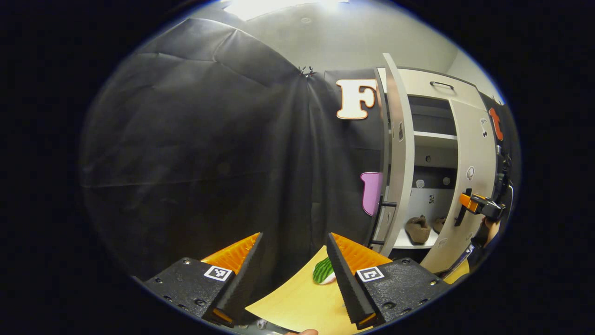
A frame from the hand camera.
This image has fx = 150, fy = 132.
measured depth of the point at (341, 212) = 88.6 centimeters.
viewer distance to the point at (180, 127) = 26.2 centimeters.
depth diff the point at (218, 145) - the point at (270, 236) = -17.9 centimeters.
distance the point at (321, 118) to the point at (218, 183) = 74.7 centimeters.
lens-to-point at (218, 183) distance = 37.0 centimeters.
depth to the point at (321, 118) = 87.5 centimeters.
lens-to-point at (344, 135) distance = 82.4 centimeters.
